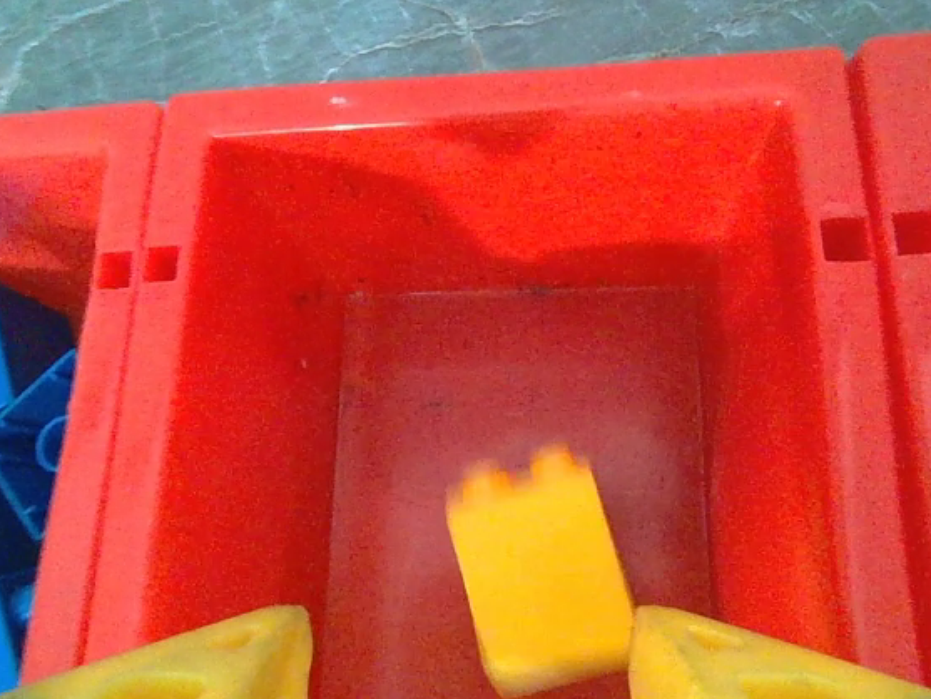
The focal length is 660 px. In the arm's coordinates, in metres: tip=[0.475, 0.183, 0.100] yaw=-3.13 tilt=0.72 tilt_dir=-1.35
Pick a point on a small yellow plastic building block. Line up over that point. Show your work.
Small yellow plastic building block: at (539, 574)
Spot straight below the gripper: (500, 620)
Gap right in the image ≈ 0.007 m
Gap up in the image ≈ 0.008 m
Image right, in the arm's axes = (cos(yaw), sin(yaw)) = (cos(-3.13), sin(-3.13)) = (-1.000, -0.012)
Image up, in the arm's axes = (-sin(yaw), cos(yaw)) = (0.012, -1.000)
Move = gap right × image right + gap up × image up = 0.007 × (-1.000, -0.012) + 0.008 × (0.012, -1.000) = (-0.007, -0.008) m
New position = tip + move = (0.475, 0.183) + (-0.007, -0.008) = (0.468, 0.175) m
Length of the move = √((-0.007)² + (-0.008)²) = 0.011 m
Already lined up (within 0.02 m)? 0.011 < 0.02, so yes
